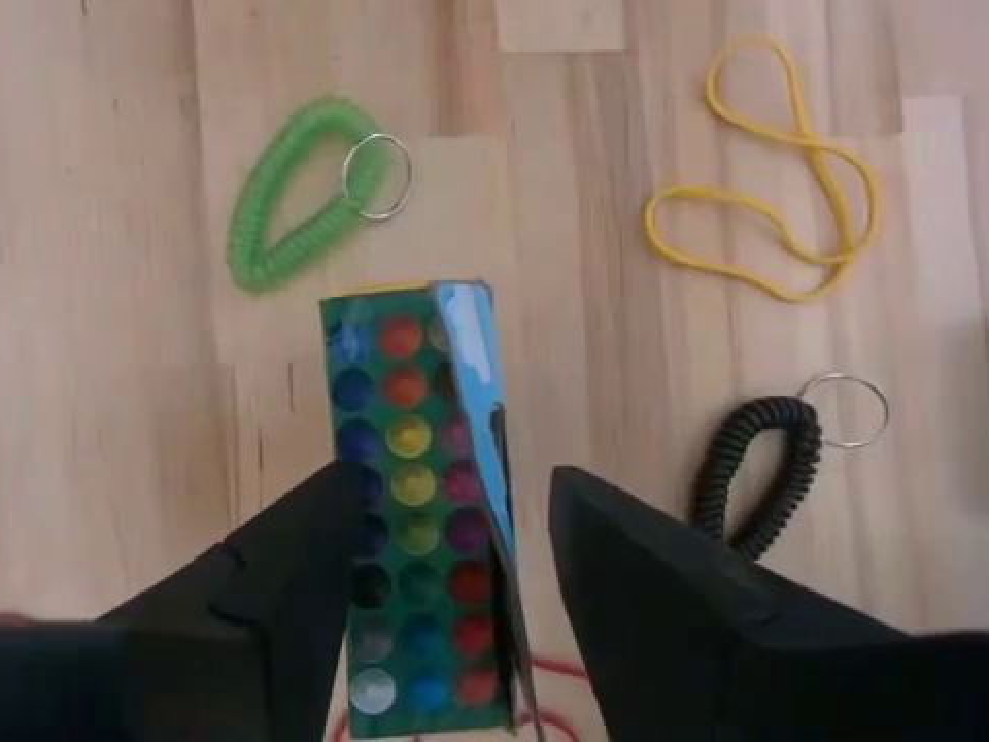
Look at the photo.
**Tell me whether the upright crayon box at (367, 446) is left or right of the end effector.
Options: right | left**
left

